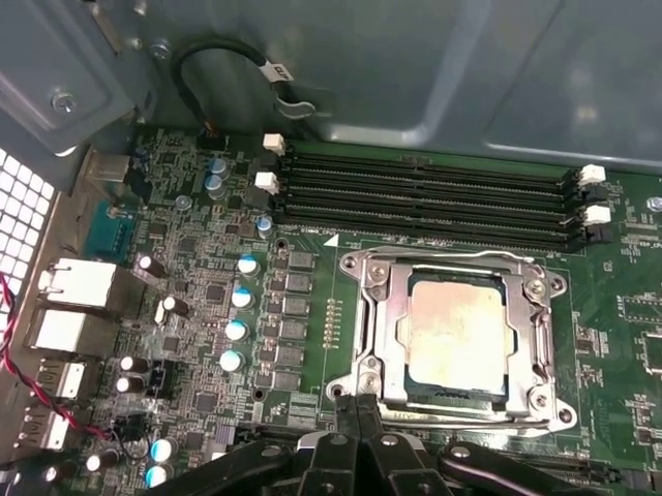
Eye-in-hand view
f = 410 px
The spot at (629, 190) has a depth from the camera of 201 millimetres.
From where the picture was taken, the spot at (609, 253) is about 190 millimetres away.
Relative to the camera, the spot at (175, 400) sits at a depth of 168 millimetres.
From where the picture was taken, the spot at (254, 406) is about 167 millimetres away.
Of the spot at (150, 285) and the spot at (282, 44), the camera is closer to the spot at (282, 44).
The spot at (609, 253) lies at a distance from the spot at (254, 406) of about 175 millimetres.
